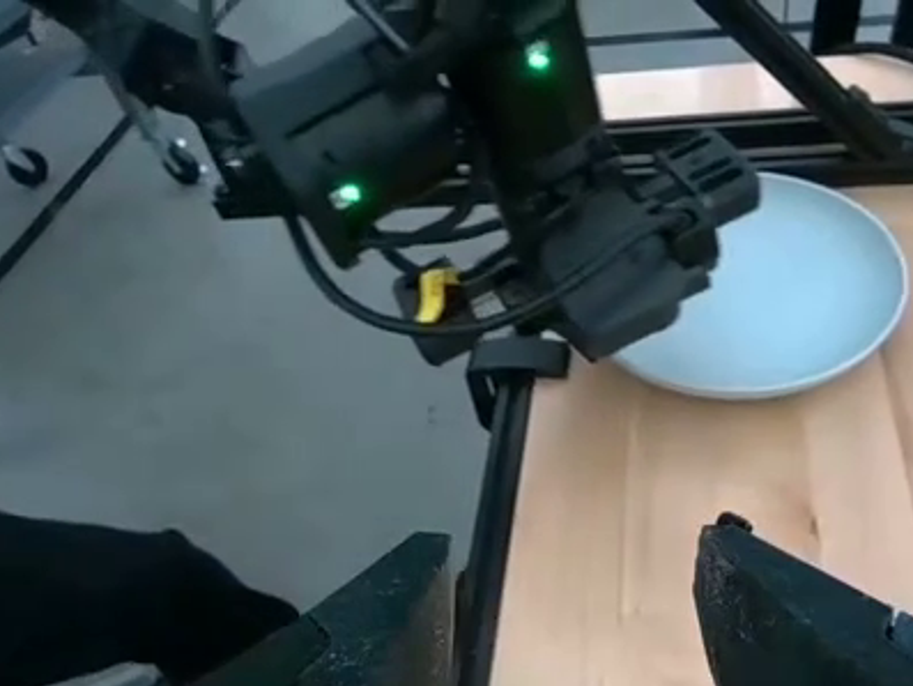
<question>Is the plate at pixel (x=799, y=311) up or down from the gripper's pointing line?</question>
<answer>Down</answer>
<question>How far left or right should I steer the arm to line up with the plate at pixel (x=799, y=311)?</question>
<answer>Right by 6.2 inches</answer>
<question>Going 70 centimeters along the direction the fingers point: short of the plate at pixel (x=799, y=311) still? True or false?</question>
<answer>False</answer>
